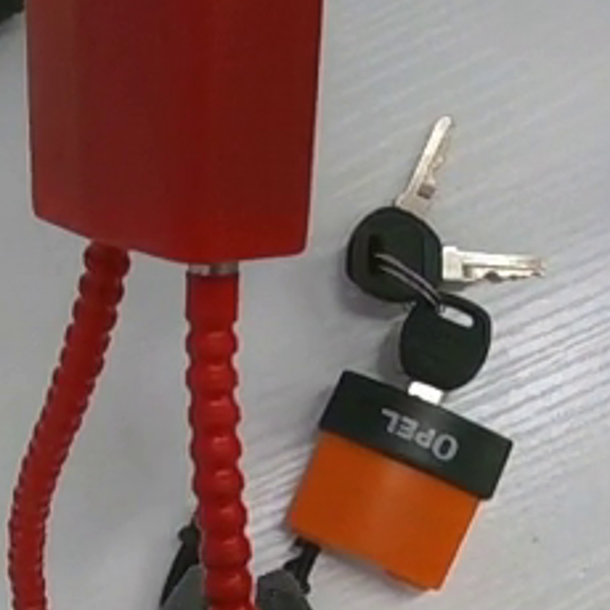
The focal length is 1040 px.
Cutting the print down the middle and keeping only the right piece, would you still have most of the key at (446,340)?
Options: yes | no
yes
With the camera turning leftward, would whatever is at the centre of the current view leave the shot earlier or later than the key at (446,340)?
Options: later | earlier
later
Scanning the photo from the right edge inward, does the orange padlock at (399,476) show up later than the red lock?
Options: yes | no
no
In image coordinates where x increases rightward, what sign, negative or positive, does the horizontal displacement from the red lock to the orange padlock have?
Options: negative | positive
positive
